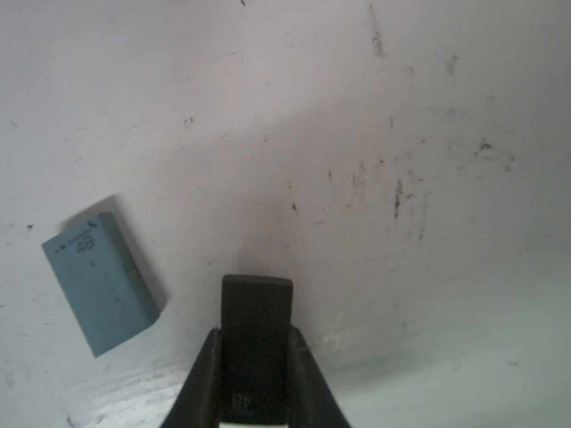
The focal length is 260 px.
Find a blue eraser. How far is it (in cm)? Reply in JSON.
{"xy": [111, 300], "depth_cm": 9.6}
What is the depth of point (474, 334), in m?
0.105
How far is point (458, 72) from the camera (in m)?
0.108
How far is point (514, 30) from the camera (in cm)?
10.8
